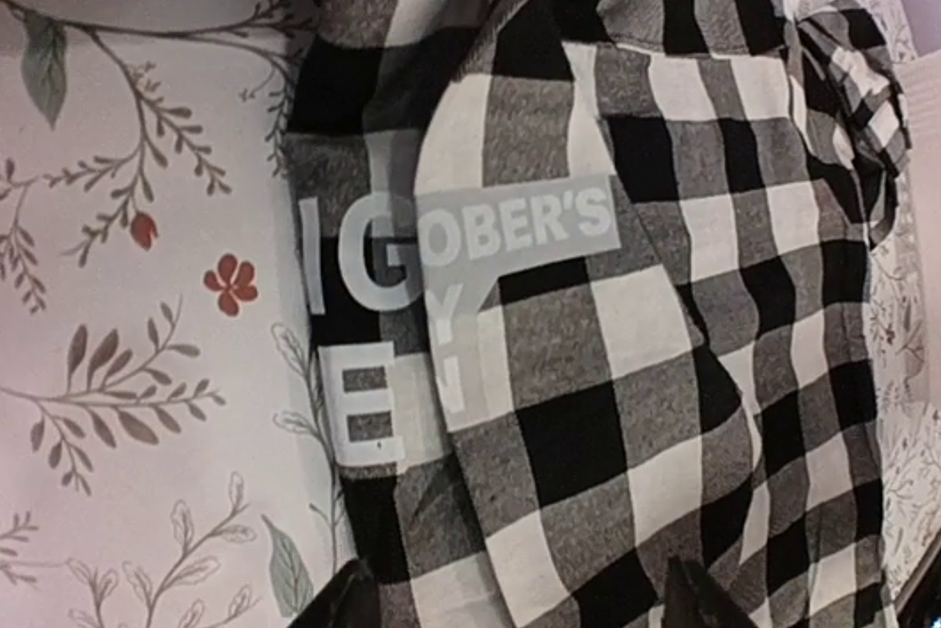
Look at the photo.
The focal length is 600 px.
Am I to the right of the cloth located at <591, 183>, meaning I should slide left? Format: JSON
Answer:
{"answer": false}
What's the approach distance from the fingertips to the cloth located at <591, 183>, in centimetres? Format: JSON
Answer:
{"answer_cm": 13.9}
